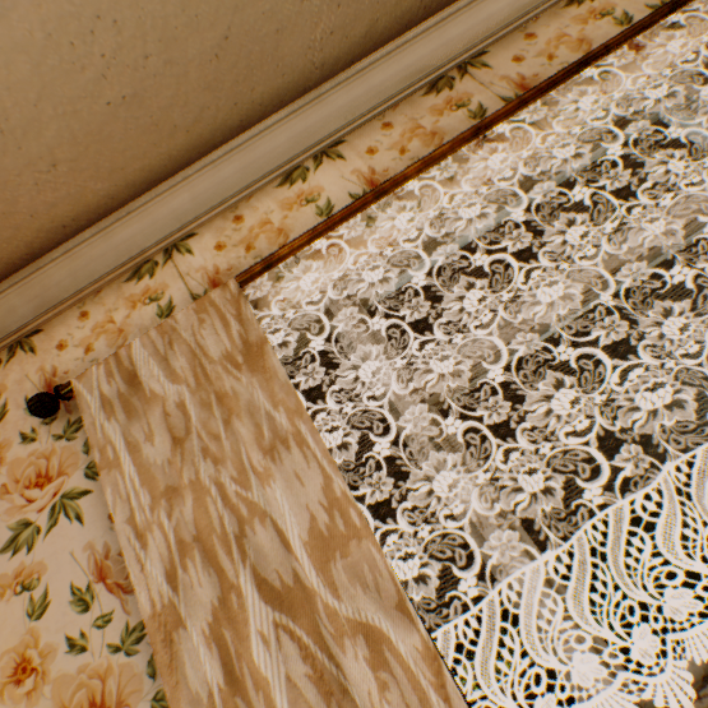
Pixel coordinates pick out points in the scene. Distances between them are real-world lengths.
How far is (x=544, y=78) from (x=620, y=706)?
90.4 inches

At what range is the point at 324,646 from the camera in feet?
3.71

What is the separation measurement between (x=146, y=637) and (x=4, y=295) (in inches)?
61.5

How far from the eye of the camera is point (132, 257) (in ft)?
6.15

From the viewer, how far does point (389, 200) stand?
5.71 ft

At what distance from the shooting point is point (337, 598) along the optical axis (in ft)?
3.74

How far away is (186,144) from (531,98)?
57.9 inches

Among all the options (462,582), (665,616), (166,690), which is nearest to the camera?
(166,690)

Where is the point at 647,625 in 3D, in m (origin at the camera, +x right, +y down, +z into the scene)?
(8.21, 7.59, 11.12)

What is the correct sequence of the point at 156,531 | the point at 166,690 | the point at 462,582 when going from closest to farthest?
1. the point at 166,690
2. the point at 156,531
3. the point at 462,582

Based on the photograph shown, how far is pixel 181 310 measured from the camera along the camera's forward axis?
63.6 inches

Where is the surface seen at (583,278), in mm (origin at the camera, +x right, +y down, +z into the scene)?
(858, -280, 1498)

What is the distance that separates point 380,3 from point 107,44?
1114 mm

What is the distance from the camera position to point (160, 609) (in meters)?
1.24

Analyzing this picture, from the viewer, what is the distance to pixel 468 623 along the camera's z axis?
2289cm

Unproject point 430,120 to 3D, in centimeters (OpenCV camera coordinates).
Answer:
(35, -106, 185)

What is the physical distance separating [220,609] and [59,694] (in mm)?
639

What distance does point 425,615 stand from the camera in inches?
1280

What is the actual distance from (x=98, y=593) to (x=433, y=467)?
1210mm

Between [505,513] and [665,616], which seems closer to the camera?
[505,513]

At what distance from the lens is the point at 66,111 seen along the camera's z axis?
4.98 feet

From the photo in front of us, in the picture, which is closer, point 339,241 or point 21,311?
point 339,241

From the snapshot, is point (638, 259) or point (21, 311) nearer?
point (638, 259)
